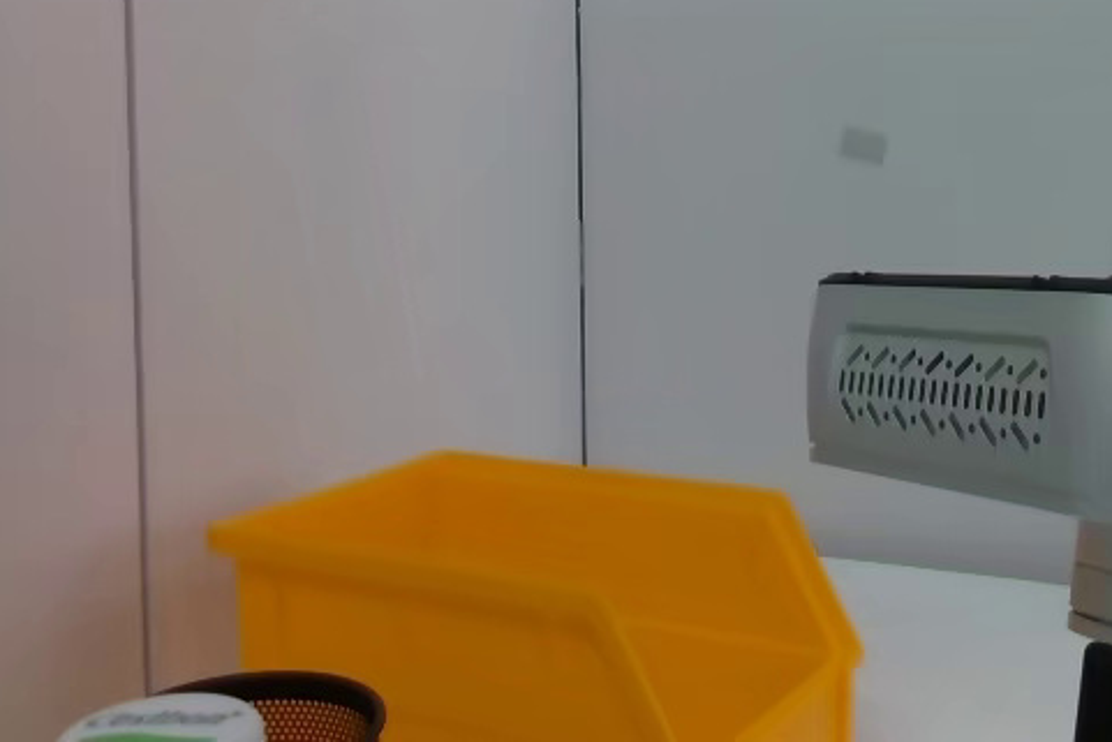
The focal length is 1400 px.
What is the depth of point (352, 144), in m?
0.733
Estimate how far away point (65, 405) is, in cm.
56.2
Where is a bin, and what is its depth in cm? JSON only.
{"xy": [521, 602], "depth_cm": 47.9}
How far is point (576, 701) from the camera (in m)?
0.474
